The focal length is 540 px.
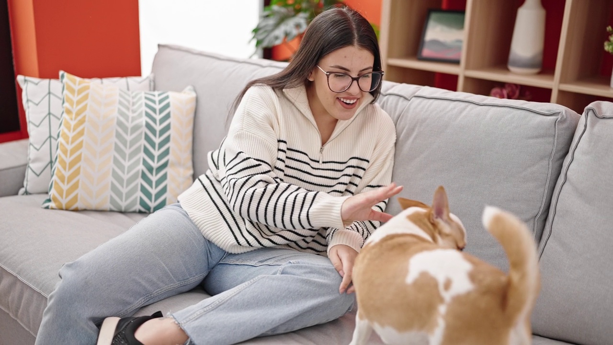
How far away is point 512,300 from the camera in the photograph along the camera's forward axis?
2.27 feet

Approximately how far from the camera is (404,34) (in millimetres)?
2629

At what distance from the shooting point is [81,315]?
1.23 m

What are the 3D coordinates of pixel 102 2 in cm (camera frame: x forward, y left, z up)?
(229, 86, 72)

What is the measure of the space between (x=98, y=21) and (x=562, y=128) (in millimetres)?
1863

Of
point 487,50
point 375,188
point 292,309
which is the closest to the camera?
point 292,309

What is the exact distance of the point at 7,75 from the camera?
2.27 metres

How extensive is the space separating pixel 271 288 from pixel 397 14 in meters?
1.74

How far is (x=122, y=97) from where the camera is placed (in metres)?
1.91

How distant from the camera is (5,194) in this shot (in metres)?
1.95

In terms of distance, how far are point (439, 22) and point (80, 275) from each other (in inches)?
75.9

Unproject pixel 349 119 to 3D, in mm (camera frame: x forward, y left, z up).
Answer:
(1460, -115, 142)

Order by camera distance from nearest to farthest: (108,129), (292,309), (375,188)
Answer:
(292,309)
(375,188)
(108,129)

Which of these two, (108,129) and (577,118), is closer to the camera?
(577,118)

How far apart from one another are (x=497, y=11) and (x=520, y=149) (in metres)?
1.23

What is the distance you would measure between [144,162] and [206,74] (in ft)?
1.37

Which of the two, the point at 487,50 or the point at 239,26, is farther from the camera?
the point at 239,26

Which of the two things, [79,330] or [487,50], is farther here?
[487,50]

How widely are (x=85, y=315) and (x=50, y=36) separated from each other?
4.48 feet

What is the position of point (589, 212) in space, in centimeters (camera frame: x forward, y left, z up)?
(125, -65, -9)

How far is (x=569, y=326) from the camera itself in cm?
124

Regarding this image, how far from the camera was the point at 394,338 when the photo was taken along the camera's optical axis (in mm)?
792

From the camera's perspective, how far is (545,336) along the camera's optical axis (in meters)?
1.29
